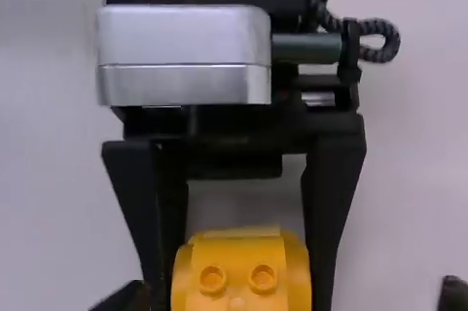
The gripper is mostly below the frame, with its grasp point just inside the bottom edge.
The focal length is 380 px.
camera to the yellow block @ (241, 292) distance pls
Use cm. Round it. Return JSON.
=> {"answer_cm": 12}
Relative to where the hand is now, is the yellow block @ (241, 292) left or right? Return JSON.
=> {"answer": "left"}
